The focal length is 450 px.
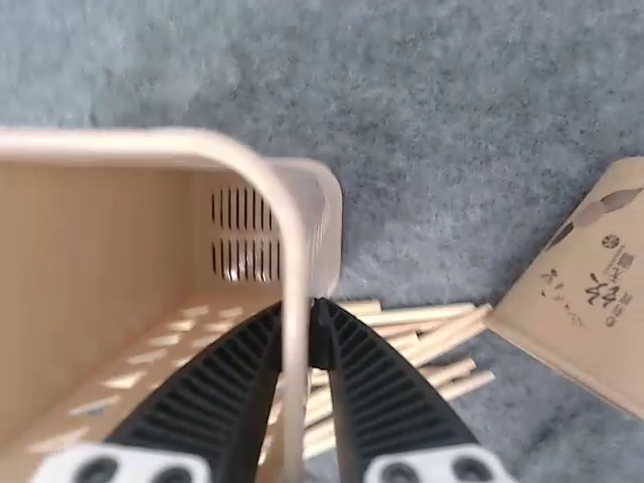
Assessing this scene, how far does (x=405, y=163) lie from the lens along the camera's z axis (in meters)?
0.19

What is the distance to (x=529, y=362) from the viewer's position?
0.670ft

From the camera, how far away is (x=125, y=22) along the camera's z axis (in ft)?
0.64

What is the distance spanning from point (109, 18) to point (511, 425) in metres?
0.26

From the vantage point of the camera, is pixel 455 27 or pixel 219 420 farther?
pixel 455 27

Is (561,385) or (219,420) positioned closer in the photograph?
(219,420)

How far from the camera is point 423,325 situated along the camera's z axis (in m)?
0.20

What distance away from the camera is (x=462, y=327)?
0.660ft

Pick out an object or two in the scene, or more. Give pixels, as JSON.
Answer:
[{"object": "basket wall", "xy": [297, 253]}, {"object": "brown cup", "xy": [589, 287]}]

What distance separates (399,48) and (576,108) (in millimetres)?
76

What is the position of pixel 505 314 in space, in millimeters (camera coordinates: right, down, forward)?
(70, 29, 183)

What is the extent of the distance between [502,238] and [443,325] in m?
0.05

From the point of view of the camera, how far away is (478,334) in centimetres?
20.4

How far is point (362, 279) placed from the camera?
0.665 feet

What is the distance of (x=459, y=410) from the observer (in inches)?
8.35

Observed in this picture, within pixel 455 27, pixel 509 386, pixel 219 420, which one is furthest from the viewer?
pixel 509 386

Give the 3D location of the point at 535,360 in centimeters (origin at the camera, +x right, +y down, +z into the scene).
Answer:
(9.2, 5.3, 20.4)

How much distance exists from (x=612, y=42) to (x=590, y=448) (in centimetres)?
17.7
